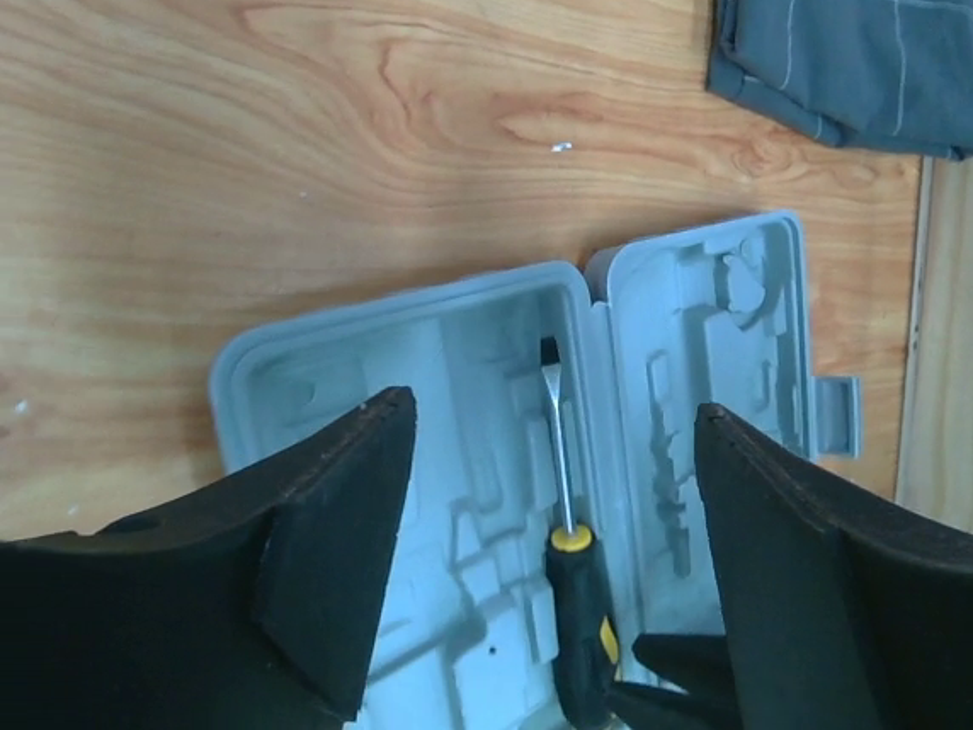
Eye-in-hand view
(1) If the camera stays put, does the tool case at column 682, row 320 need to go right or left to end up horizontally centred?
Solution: left
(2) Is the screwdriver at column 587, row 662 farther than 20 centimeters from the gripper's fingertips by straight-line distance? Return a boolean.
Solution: false
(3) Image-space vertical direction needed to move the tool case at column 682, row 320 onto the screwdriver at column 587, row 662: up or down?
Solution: down
